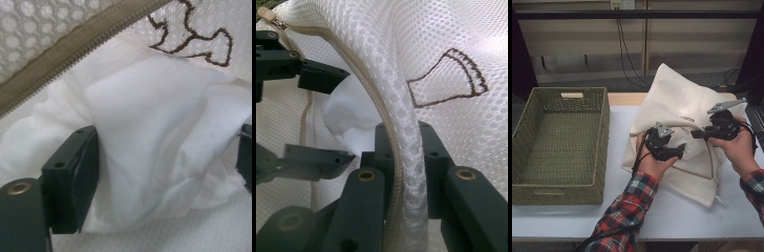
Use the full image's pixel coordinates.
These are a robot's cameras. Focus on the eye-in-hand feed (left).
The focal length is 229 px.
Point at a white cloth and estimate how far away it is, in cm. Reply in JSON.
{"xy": [162, 157], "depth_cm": 9.0}
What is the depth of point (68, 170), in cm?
6.7
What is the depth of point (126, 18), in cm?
7.4
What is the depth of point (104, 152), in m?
0.093
